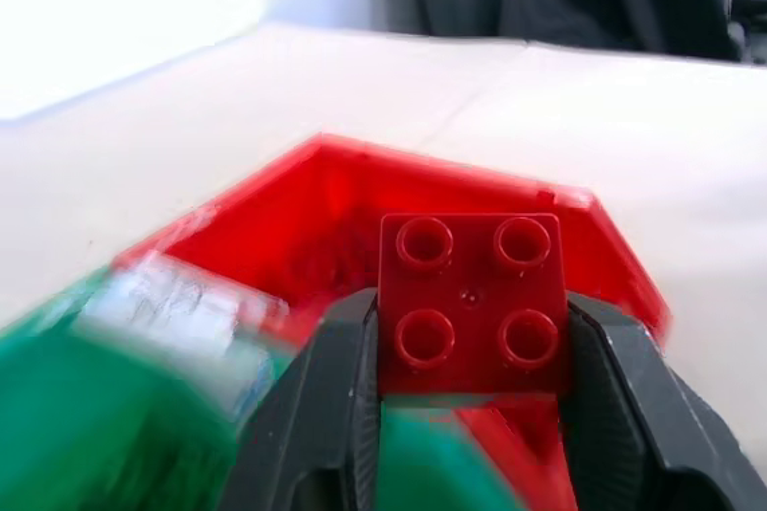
### Where along the depth axis is the red block at (472,295), counting from the camera? Roughly is fine. Don't use digits.
nine centimetres

### Would the red block at (472,295) go between two walls 2 centimetres apart? (Y/N)
N

